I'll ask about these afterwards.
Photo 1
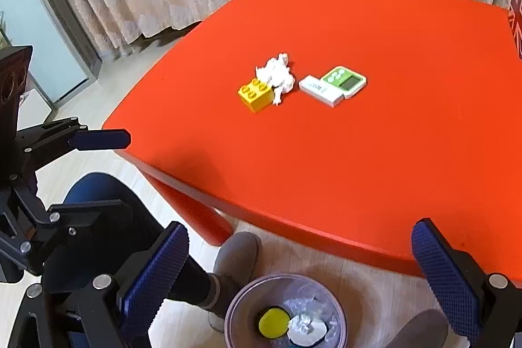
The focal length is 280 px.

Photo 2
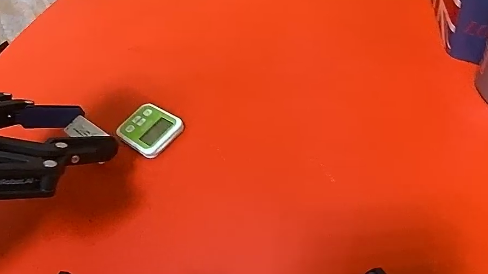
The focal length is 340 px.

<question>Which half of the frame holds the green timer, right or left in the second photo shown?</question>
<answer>left</answer>
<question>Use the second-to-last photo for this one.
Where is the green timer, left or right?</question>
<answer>right</answer>
